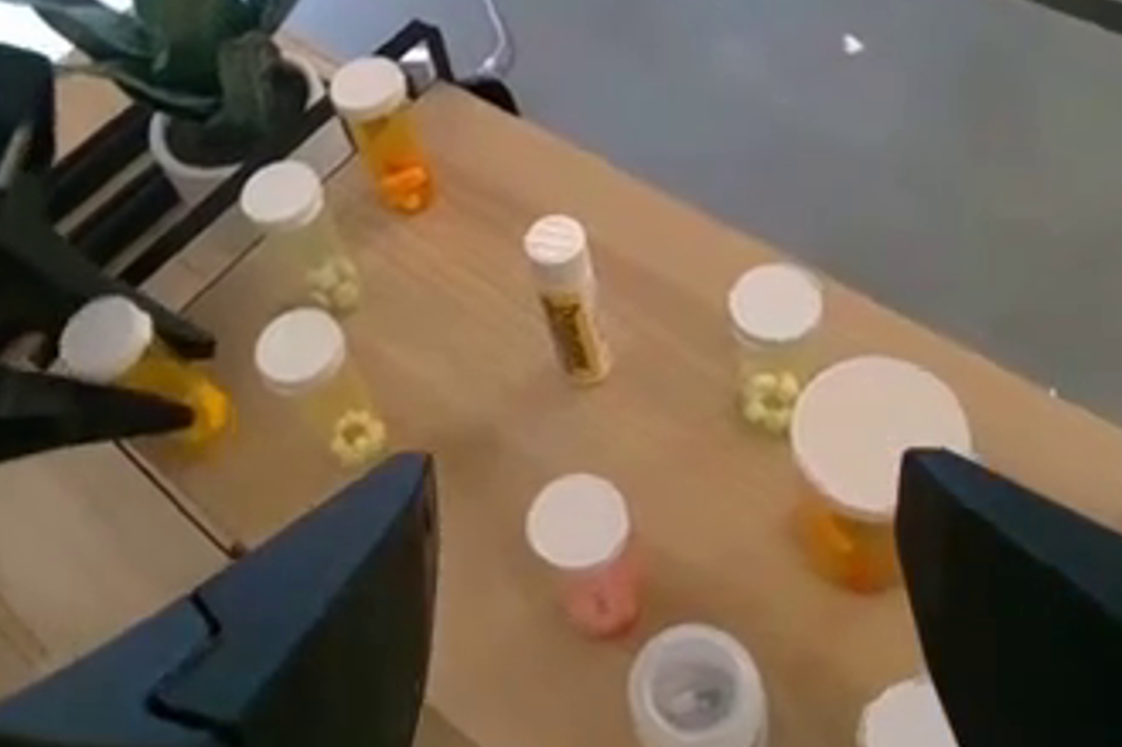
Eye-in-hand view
the round white cap at column 578, row 509 width (real) ... 1.0 in.
camera depth of the round white cap at column 578, row 509 ... 11.4 in.
